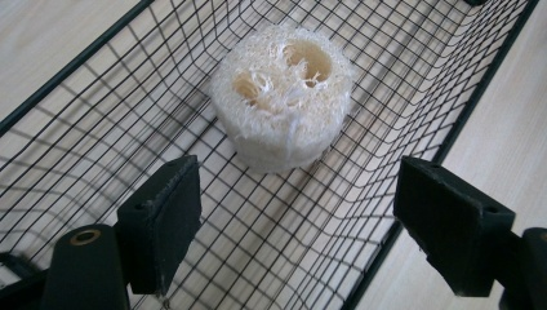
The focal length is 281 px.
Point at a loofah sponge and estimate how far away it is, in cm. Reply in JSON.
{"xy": [281, 93], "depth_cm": 11.4}
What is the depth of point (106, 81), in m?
0.192
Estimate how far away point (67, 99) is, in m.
0.188
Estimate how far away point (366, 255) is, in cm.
18.5
